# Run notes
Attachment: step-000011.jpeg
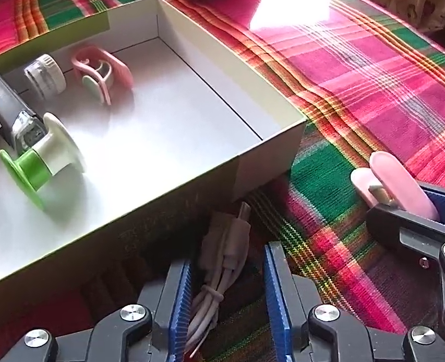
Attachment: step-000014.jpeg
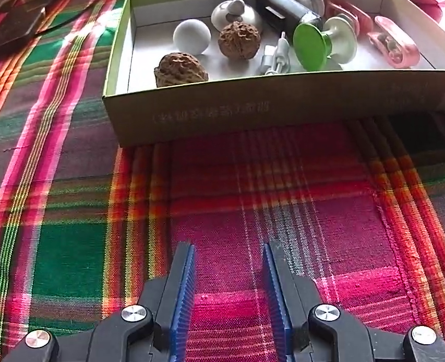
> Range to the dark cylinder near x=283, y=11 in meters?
0.210 m
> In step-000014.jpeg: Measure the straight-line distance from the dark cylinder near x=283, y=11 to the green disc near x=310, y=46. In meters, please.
0.047 m
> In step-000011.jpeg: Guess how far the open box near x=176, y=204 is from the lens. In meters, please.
0.112 m
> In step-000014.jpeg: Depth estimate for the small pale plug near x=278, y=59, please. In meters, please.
0.191 m
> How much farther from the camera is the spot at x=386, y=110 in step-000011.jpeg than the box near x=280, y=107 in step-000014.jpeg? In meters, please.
0.030 m
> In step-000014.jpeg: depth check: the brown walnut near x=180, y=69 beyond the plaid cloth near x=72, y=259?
yes
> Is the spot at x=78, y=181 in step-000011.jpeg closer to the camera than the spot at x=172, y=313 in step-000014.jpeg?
no
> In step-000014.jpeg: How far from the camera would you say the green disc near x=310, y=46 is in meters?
0.186 m
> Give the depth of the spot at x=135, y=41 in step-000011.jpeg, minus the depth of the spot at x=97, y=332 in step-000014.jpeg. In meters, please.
0.138 m
